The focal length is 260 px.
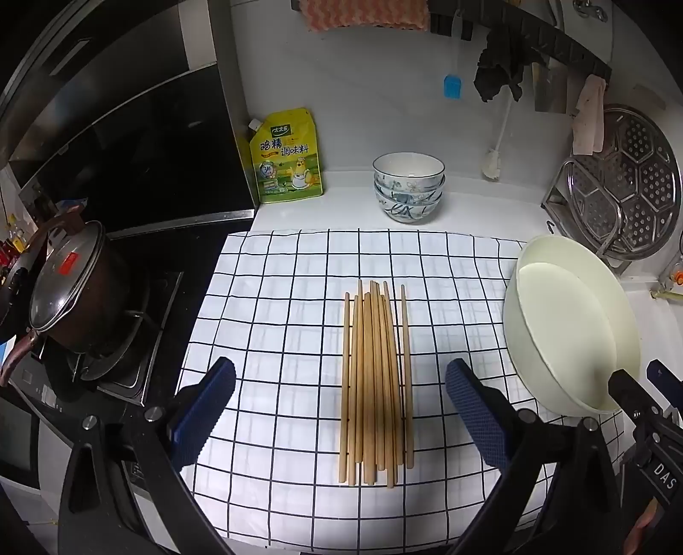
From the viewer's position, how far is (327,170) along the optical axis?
0.481 m

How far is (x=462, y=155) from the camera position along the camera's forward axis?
1.427ft

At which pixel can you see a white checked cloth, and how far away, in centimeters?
(278, 325), 33.0 centimeters

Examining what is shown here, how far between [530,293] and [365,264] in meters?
0.259

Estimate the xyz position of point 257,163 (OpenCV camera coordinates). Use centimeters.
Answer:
(-15.6, -23.0, 43.3)

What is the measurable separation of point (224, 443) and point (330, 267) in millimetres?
276

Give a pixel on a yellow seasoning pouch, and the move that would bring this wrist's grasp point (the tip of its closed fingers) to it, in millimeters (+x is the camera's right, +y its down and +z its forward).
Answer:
[290,156], offset (-92, -274, 303)

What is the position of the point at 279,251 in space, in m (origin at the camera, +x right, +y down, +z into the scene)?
(-0.095, -0.053, 0.394)

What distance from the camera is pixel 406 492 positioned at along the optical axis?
206 mm

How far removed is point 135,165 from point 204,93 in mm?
214

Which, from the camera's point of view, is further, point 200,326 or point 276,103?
point 276,103

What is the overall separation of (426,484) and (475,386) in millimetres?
218

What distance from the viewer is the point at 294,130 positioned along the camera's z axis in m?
0.405

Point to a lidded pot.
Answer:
[73, 282]

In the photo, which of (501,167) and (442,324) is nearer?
(442,324)

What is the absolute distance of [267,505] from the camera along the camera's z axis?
7.76 inches

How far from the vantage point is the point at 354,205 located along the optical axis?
471 mm

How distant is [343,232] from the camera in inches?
15.83

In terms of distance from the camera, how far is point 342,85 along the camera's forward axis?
1.130 ft

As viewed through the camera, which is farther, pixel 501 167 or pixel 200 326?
pixel 501 167
